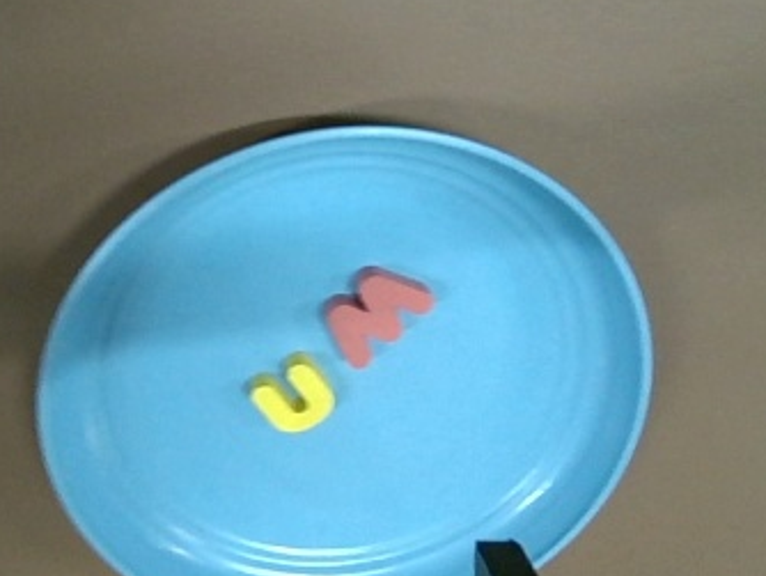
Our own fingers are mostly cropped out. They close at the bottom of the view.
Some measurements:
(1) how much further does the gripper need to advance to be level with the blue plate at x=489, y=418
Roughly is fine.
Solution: 6 inches
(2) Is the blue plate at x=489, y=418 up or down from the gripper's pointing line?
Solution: down
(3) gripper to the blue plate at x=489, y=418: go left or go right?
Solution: right
